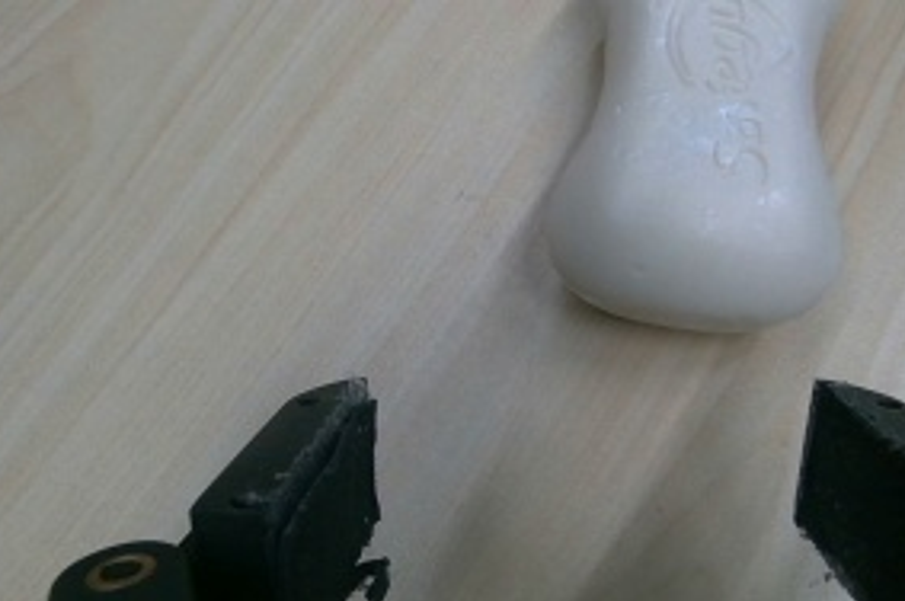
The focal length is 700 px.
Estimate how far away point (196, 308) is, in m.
0.147
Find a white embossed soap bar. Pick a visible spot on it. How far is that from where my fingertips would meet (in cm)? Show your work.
Where the fingertips would meet: pixel (587, 430), depth ≈ 11.4 cm
White embossed soap bar: pixel (695, 231), depth ≈ 11.3 cm
Forward = object depth − fingertip depth = 11.3 − 11.4 = -0.1 cm
Right of the fingertips ≈ 1.8 cm
Down from the fingertips ≈ -3.2 cm
Distance = √(forward² + right² + down²) = √((-0.1)² + 1.8² + (-3.2)²) = 3.7 cm
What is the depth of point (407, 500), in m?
0.133
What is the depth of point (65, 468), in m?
0.138
